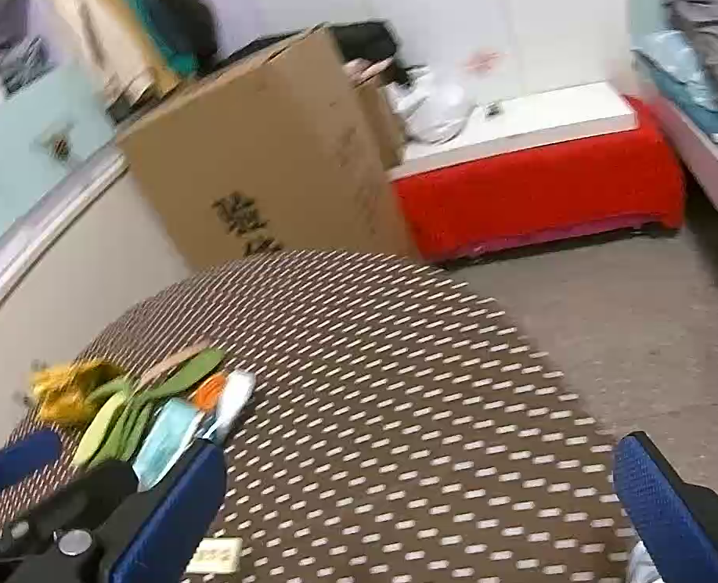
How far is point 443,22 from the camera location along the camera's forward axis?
1.277 meters

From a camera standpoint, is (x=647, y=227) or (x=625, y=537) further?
(x=647, y=227)

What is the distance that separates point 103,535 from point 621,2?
1.577 m

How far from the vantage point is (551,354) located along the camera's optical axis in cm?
108.5

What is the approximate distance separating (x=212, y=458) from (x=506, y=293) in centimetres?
127.9

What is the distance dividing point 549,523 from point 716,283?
119.1cm

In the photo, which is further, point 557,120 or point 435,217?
point 435,217

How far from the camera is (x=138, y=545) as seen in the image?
6.9 cm

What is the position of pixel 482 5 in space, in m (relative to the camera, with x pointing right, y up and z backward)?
(0.340, 0.852, -1.216)

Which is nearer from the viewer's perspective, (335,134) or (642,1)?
(335,134)

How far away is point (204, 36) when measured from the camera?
1.161 m

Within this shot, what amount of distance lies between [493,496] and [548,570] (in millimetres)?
43

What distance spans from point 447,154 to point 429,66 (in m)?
0.356

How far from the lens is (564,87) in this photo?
4.312ft

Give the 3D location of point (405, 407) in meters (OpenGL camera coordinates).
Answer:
(0.024, -0.061, -0.250)

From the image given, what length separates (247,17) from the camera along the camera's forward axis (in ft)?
4.347

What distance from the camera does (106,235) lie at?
0.927 metres

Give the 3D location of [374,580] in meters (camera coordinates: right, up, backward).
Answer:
(0.003, -0.124, -0.180)

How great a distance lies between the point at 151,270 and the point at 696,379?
1245 mm

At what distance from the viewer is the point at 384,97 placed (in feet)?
4.006

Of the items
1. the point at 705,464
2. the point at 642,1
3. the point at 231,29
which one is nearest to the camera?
the point at 705,464

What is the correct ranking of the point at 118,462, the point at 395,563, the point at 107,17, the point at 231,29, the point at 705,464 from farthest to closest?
1. the point at 231,29
2. the point at 107,17
3. the point at 705,464
4. the point at 395,563
5. the point at 118,462

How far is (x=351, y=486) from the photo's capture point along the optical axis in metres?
0.224
